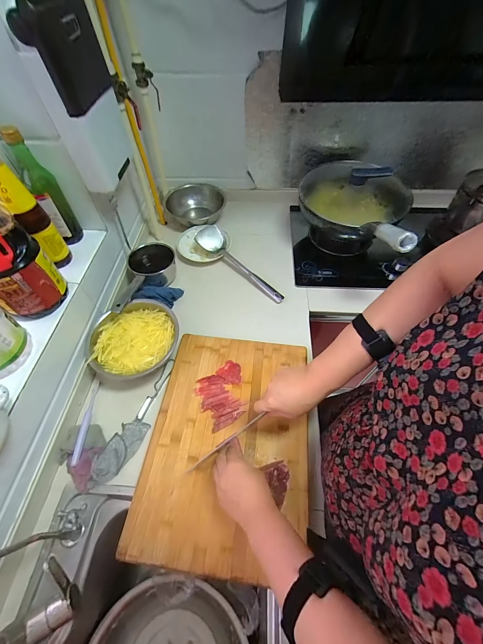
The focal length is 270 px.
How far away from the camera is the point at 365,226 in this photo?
2.366 feet

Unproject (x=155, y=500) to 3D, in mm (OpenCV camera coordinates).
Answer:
(-160, 329, 499)

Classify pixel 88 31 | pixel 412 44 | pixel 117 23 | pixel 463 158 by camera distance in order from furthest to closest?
pixel 463 158 → pixel 117 23 → pixel 412 44 → pixel 88 31

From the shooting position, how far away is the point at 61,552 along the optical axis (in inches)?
18.91

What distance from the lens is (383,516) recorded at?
0.26 meters

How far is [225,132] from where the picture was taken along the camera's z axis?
103.0 cm

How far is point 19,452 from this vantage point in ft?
1.81

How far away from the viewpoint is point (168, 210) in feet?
3.41

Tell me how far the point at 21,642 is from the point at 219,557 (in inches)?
10.80

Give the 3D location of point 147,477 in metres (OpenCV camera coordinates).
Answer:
(-0.182, 0.300, 0.519)

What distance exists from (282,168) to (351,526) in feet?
3.57

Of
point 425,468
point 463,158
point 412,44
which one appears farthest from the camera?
point 463,158

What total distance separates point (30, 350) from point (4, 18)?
21.60 inches

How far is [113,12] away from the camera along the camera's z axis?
0.74 metres

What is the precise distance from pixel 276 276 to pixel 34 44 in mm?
689

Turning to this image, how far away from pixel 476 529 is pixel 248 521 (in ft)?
0.96

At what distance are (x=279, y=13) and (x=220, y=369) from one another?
3.236 ft

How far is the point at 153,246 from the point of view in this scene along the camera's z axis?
2.743ft

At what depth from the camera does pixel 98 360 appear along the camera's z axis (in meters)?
0.63

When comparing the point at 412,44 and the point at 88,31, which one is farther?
the point at 412,44

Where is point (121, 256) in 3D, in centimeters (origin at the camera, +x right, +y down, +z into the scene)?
(-37.6, -20.5, 83.2)

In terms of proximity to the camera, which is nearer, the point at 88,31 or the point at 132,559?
the point at 132,559
